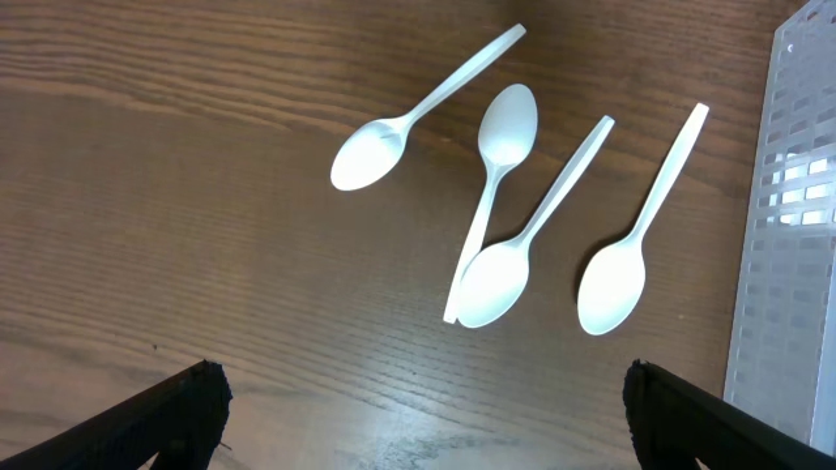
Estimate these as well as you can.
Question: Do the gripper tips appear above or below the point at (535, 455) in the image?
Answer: above

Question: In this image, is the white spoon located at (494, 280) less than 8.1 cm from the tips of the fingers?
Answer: nope

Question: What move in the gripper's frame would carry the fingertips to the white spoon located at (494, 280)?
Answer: right by 4.8 cm, down by 7.6 cm and forward by 16.6 cm

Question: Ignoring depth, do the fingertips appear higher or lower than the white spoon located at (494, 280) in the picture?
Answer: lower

